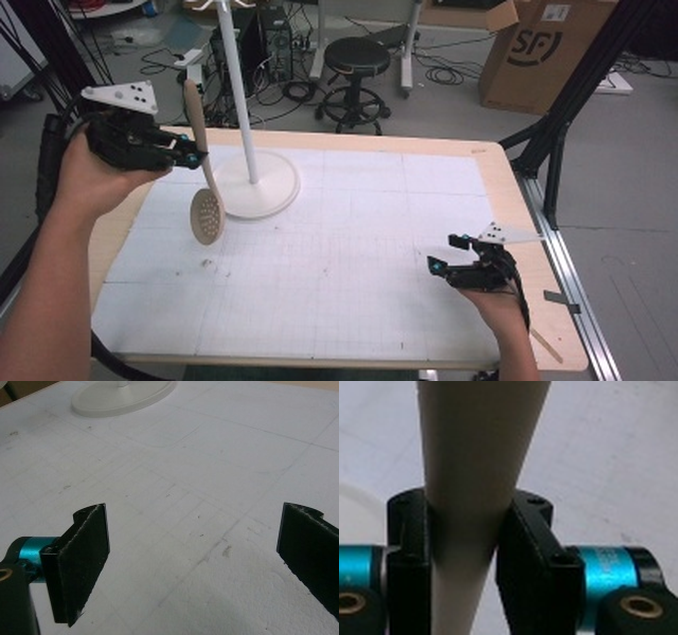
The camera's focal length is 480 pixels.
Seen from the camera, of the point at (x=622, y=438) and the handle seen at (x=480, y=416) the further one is the point at (x=622, y=438).
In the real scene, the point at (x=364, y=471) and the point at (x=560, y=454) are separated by 18.5 cm, point to point.
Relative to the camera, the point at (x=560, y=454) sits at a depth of 46.0 cm.
